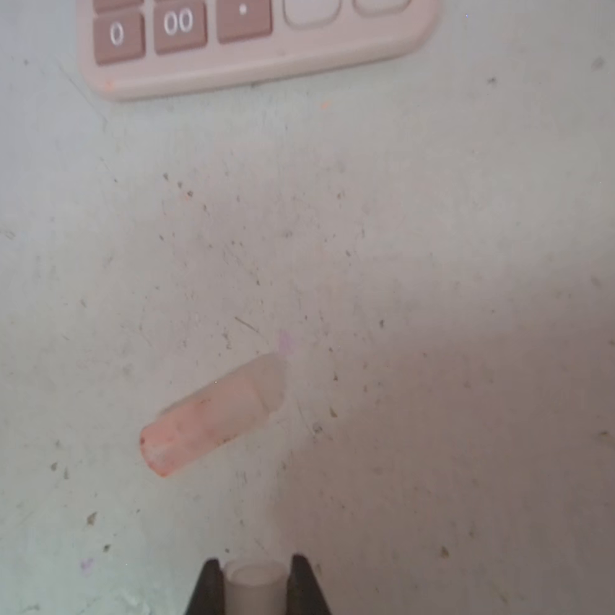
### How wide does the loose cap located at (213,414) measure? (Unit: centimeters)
1.7 cm

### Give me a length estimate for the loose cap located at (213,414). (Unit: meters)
0.051 m

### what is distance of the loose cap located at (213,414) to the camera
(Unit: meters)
0.128 m

